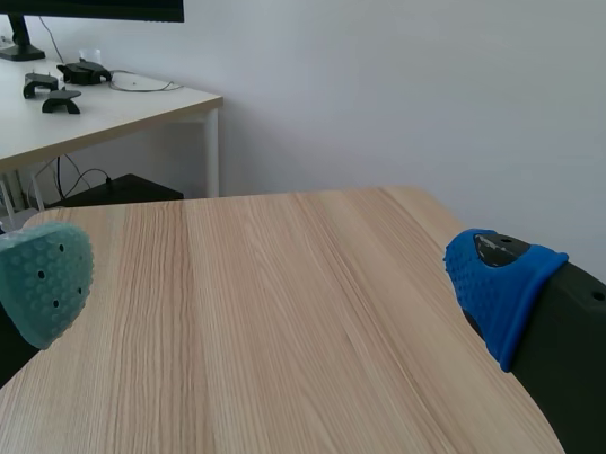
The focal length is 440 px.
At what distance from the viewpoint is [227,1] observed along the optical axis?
99.2cm

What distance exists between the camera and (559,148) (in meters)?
0.770

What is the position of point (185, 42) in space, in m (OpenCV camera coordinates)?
(-0.297, -0.469, 1.123)

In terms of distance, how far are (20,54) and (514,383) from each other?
5.444ft

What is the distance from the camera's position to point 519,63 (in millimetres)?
740

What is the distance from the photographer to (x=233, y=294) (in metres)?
0.490

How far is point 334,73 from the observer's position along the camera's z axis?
0.923 meters

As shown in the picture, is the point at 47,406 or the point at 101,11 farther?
the point at 101,11

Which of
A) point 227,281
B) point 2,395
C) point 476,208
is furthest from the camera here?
point 476,208

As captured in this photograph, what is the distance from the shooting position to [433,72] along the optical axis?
0.817 m

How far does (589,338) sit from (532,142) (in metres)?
0.820

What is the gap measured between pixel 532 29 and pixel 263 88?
57.6 centimetres

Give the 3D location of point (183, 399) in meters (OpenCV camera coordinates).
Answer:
(-0.100, 0.144, 0.366)

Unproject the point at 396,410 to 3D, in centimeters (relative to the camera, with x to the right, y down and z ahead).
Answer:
(7.9, 15.6, 36.9)

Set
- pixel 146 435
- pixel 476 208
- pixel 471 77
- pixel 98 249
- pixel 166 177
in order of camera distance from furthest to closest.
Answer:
pixel 166 177
pixel 476 208
pixel 471 77
pixel 98 249
pixel 146 435

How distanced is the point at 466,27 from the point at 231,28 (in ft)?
1.744

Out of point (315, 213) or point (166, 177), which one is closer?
point (315, 213)

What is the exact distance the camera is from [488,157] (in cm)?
83.7

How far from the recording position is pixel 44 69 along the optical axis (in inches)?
54.07

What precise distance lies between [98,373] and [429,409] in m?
0.287

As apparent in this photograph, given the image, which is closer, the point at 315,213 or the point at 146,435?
the point at 146,435

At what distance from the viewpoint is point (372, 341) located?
1.437 feet

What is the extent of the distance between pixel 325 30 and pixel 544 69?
1.366ft
